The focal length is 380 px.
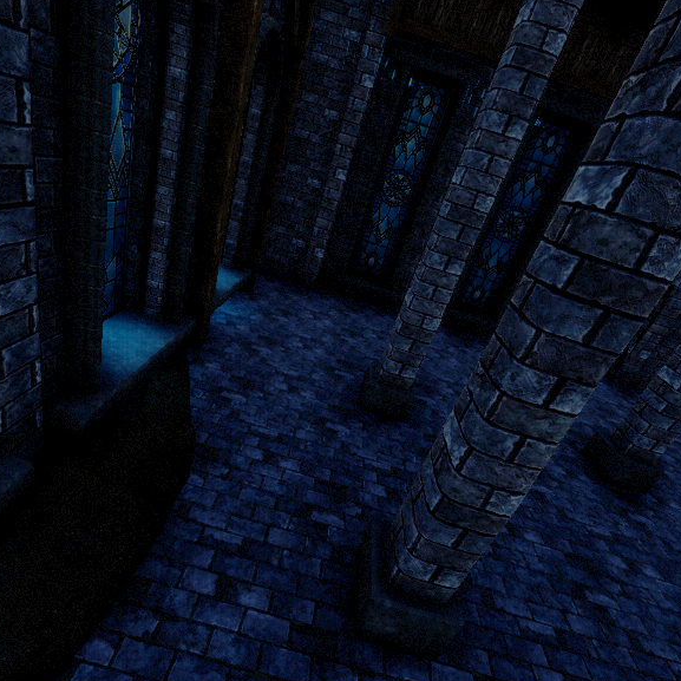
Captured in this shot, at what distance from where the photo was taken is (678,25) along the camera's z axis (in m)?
1.62

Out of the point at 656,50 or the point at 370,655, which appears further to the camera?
the point at 370,655

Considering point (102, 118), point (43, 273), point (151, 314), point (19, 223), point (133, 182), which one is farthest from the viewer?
point (151, 314)

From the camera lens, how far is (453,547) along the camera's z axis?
265 cm

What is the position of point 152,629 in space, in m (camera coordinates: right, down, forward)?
(-1.33, 2.03, 2.65)

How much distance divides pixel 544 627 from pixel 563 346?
3179mm

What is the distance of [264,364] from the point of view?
6133 mm

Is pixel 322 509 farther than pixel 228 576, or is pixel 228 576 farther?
pixel 322 509

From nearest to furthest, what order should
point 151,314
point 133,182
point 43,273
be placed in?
point 43,273 → point 133,182 → point 151,314

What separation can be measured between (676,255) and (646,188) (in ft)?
1.19

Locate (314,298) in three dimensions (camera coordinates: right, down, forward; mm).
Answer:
(-682, -1089, 9588)

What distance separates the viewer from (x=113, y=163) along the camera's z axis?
12.5 ft

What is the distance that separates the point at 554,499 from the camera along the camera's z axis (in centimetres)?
535

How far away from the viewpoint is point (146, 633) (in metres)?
2.62

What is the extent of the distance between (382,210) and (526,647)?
869 cm

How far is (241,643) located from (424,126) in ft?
32.2

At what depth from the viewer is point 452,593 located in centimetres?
289

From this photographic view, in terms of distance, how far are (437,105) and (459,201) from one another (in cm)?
556

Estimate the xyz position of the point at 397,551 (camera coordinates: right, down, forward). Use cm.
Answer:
(42, 160, 292)

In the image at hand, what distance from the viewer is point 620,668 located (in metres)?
3.51

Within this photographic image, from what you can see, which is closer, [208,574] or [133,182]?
[208,574]

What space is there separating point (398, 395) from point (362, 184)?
19.3 ft

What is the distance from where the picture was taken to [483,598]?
3.68m
